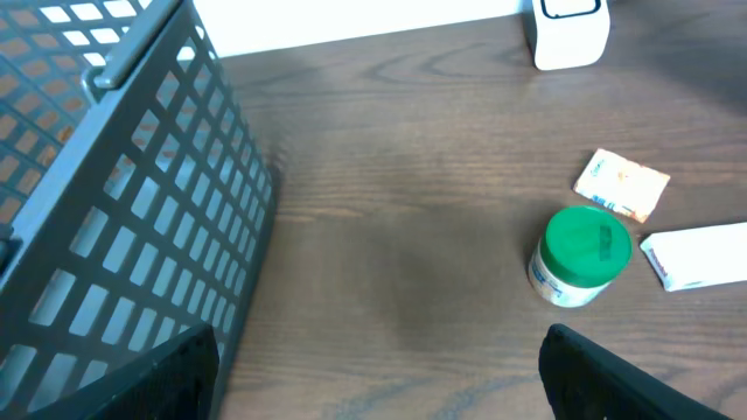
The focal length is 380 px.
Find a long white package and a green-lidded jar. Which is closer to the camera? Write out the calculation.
Long white package: at (696, 256), depth ≈ 34.6 cm
Green-lidded jar: at (579, 260), depth ≈ 30.3 cm
Depths: 30.3 < 34.6
Closer to the camera: green-lidded jar
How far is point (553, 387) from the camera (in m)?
0.089
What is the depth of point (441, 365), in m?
0.356
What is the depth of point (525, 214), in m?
0.420
